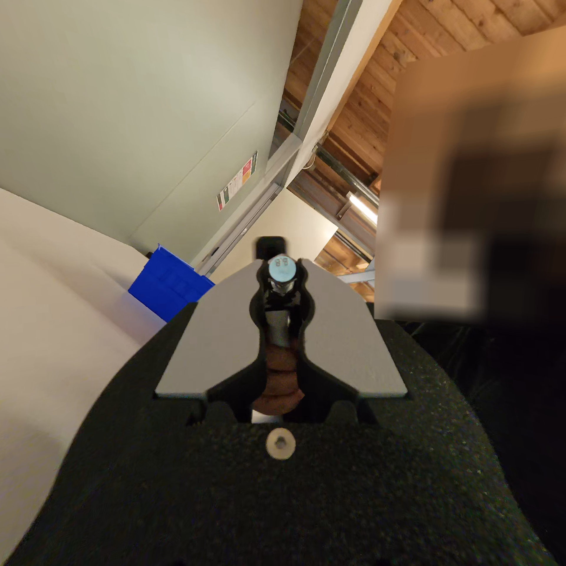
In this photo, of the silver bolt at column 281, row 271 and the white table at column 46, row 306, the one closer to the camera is the silver bolt.
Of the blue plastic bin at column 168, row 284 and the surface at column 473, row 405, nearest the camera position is the surface at column 473, row 405.
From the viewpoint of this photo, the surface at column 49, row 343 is 0.182 m away.
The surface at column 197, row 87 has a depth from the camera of 0.736 m.
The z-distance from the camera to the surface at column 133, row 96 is 0.574 m.
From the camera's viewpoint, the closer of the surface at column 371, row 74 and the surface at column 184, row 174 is the surface at column 184, row 174.
